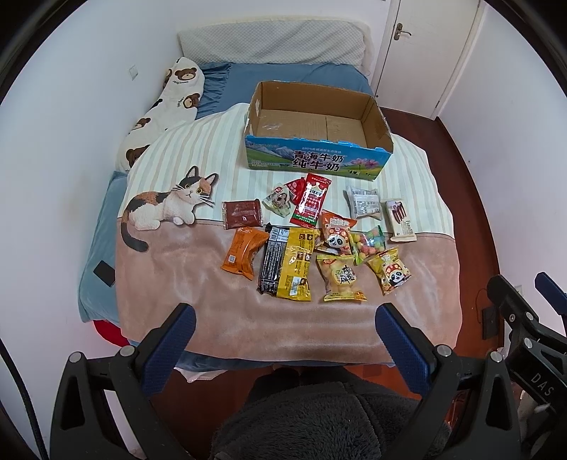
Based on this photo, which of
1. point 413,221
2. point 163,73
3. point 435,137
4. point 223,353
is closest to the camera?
point 223,353

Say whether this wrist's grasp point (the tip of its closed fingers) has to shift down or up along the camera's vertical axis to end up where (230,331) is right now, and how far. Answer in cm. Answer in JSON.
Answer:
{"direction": "down", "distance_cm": 14.8}

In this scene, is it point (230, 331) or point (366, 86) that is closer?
point (230, 331)

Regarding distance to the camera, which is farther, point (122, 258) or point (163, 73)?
point (163, 73)

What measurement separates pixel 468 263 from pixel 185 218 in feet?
5.822

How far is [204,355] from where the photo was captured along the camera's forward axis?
0.390 meters

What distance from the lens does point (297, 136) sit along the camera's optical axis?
53.8cm

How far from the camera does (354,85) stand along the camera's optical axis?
1162mm

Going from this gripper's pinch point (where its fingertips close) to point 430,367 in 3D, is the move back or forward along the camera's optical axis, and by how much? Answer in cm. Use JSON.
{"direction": "back", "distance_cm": 7.1}

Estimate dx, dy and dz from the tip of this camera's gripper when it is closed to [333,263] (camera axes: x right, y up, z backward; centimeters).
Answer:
(10.5, -1.8, -31.5)

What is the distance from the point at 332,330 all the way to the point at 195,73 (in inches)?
66.52

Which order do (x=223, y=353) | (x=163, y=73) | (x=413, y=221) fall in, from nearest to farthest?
(x=223, y=353) → (x=413, y=221) → (x=163, y=73)

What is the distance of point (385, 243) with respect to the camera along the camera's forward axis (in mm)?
471

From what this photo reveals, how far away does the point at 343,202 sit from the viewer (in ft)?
1.651

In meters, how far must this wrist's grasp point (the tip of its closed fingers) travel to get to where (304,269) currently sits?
0.303

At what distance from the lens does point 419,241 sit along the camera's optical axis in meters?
0.466

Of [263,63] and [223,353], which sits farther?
[263,63]

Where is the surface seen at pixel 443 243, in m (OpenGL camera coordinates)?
(0.419, -0.013, -0.462)

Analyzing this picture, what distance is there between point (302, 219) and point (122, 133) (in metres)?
1.135

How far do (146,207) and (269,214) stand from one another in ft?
1.016

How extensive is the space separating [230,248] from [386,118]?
2.018 metres

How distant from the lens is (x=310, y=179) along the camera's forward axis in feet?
1.642

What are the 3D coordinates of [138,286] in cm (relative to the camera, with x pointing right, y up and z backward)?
(-33.1, -11.0, -41.5)

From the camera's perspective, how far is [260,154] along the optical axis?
0.452m

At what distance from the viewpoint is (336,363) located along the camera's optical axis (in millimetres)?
381

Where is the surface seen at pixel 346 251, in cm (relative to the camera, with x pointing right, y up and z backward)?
(13.4, -2.8, -45.7)

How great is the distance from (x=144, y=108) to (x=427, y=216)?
1.547 meters
